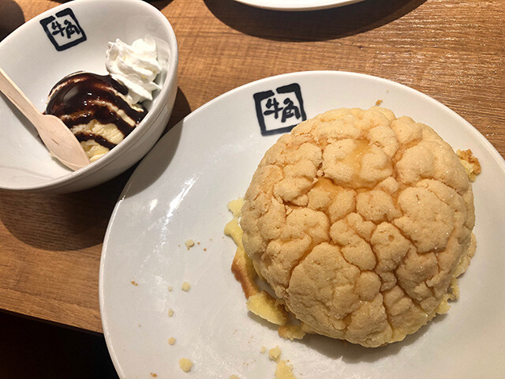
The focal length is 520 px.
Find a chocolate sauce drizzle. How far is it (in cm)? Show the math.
Location: (87, 106)
Endpoints: (50, 91), (141, 119)
Size in the image = √((141 − 50)² + (119 − 91)²) = 95 px
Physical size ≈ 5.2 cm
Distance = focal length × physical size ÷ size in the image = 520 × 5.2 ÷ 95 = 28.5 cm
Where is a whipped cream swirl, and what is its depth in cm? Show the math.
Location: (134, 67)
Endpoints: (118, 39), (146, 99)
Size in the image = √((146 − 118)² + (99 − 39)²) = 66 px
Physical size ≈ 3.8 cm
Distance = focal length × physical size ÷ size in the image = 520 × 3.8 ÷ 66 = 29.9 cm
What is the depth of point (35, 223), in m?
0.299
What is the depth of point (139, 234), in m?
0.271
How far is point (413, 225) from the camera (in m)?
0.221
